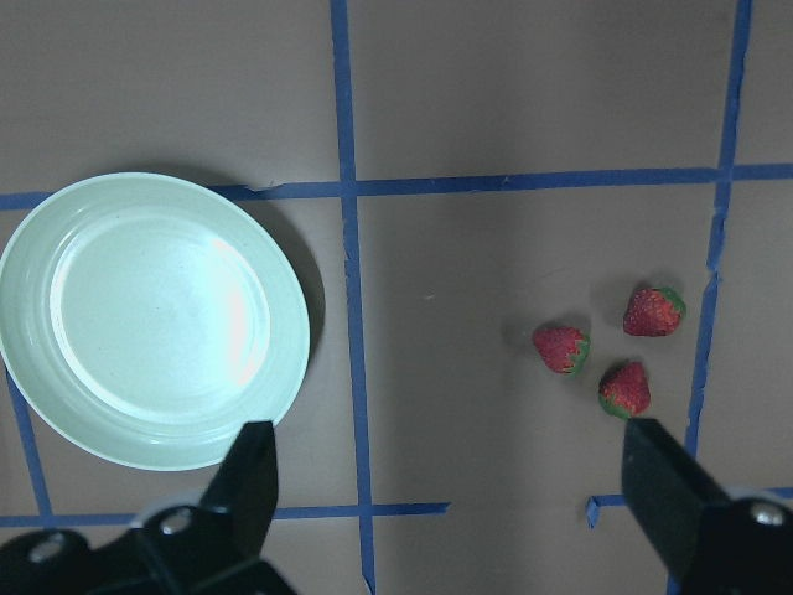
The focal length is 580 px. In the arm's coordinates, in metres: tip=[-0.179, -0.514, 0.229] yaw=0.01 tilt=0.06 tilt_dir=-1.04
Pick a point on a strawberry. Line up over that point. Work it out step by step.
Strawberry: pixel (657, 310)
Where the gripper would land: (421, 266)
Gap right in the image ≈ 0.146 m
Gap up in the image ≈ -0.026 m
Image right, in the arm's axes = (cos(yaw), sin(yaw)) = (cos(0.01), sin(0.01)) = (1.000, 0.010)
Image up, in the arm's axes = (-sin(yaw), cos(yaw)) = (-0.010, 1.000)
Move = gap right × image right + gap up × image up = 0.146 × (1.000, 0.010) + (-0.026) × (-0.010, 1.000) = (0.146, -0.025) m
Target = tip + move = (-0.179, -0.514) + (0.146, -0.025) = (-0.033, -0.539) m
Distance to move = √(0.146² + (-0.025)²) = 0.148 m
Lined up to begin with (within 0.02 m)? 0.148 ≥ 0.02, so no
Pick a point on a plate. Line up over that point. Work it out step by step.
Plate: pixel (155, 319)
Where the gripper would land: (421, 266)
Gap right in the image ≈ -0.177 m
Gap up in the image ≈ -0.031 m
Image right, in the arm's axes = (cos(yaw), sin(yaw)) = (cos(0.01), sin(0.01)) = (1.000, 0.010)
Image up, in the arm's axes = (-sin(yaw), cos(yaw)) = (-0.010, 1.000)
Move = gap right × image right + gap up × image up = -0.177 × (1.000, 0.010) + (-0.031) × (-0.010, 1.000) = (-0.177, -0.033) m
Target = tip + move = (-0.179, -0.514) + (-0.177, -0.033) = (-0.356, -0.547) m
Distance to move = √((-0.177)² + (-0.033)²) = 0.180 m
Lined up to begin with (within 0.02 m)? 0.180 ≥ 0.02, so no
